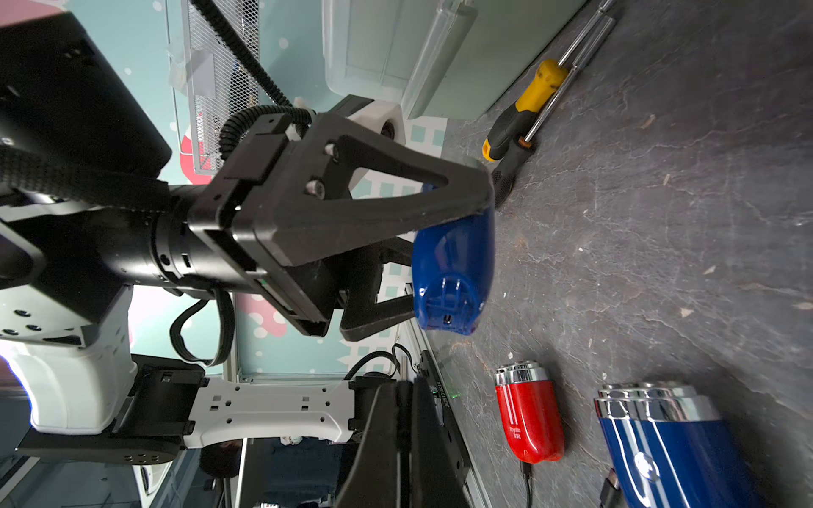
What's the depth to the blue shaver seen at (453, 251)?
106 mm

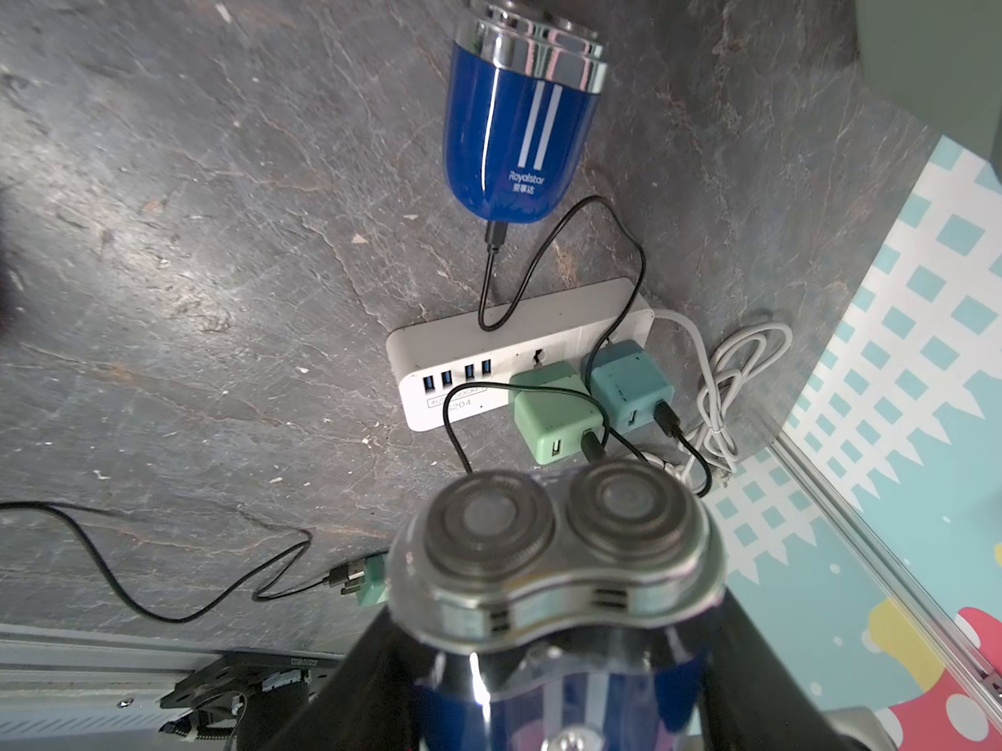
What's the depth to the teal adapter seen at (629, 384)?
245 mm

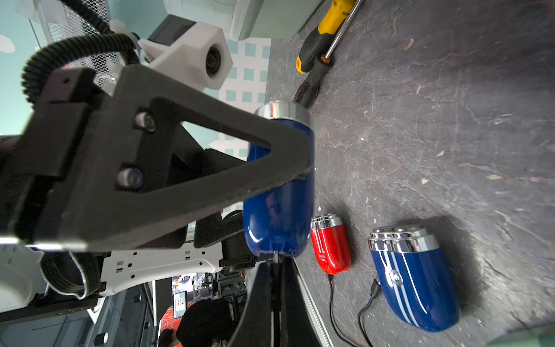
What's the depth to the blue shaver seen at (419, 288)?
145 mm

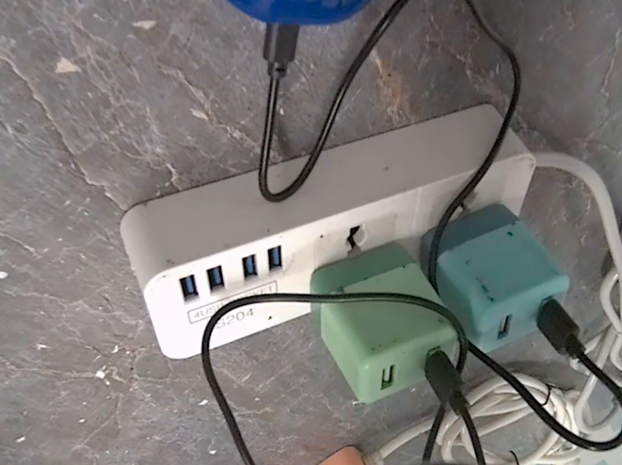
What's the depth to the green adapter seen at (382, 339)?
218 mm

